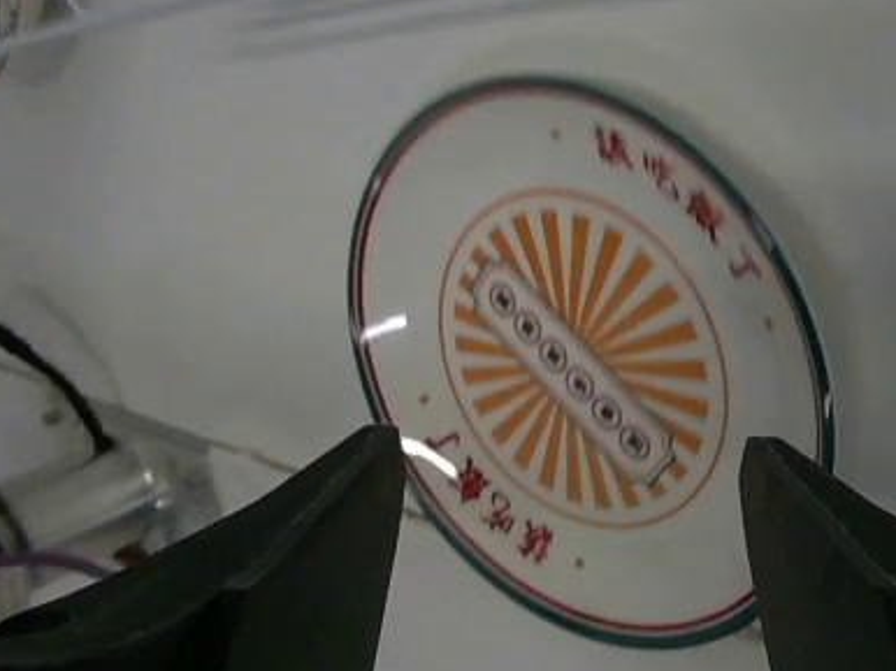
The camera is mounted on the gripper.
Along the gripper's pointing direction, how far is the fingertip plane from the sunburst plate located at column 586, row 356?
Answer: 0.115 m
